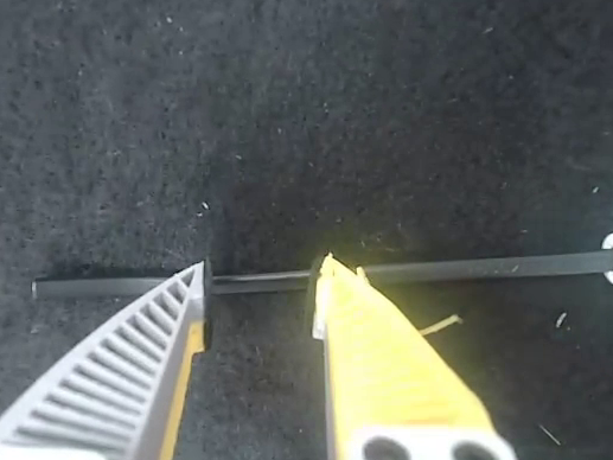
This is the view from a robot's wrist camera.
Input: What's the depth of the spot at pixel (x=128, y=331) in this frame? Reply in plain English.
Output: The depth at the spot at pixel (x=128, y=331) is 10.2cm.
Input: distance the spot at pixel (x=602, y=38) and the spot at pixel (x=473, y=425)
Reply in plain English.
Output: The spot at pixel (x=602, y=38) and the spot at pixel (x=473, y=425) sit about 8.9cm from each other.
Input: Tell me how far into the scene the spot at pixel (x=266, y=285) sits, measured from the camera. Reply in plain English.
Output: The depth of the spot at pixel (x=266, y=285) is 13.0cm.
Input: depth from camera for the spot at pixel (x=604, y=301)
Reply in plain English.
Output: The distance between the lens and the spot at pixel (x=604, y=301) is 13.7cm.
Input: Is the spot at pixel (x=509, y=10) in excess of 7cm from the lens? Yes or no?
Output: Yes
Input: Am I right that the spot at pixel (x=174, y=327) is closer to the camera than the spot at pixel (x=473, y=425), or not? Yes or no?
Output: No
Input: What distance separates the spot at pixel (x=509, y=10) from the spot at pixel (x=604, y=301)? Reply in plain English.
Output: A straight line from the spot at pixel (x=509, y=10) to the spot at pixel (x=604, y=301) would be 7.3cm long.
